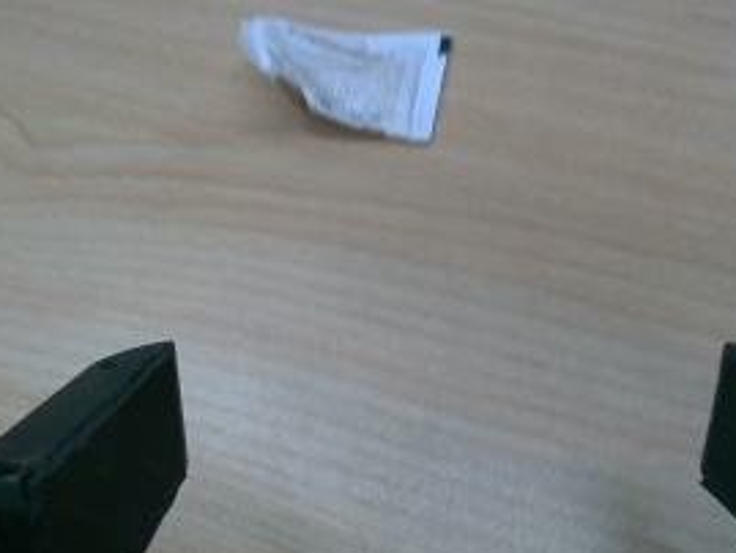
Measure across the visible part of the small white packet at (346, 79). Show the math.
Real span ≈ 5.3 cm
Opposite edges: (265, 72), (439, 87)
Span in pixels = √((439 - 265)² + (87 - 72)²) = 175 px
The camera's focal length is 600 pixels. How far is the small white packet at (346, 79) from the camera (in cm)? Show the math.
Depth = focal length · real span / span in pixels = 600 · 5.3 / 175 = 18.2 cm
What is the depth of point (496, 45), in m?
0.192
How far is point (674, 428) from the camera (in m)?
0.127
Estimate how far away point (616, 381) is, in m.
0.133
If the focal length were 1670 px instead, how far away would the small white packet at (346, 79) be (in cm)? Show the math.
Depth = focal length · real span / span in pixels = 1670 · 5.3 / 175 = 50.6 cm
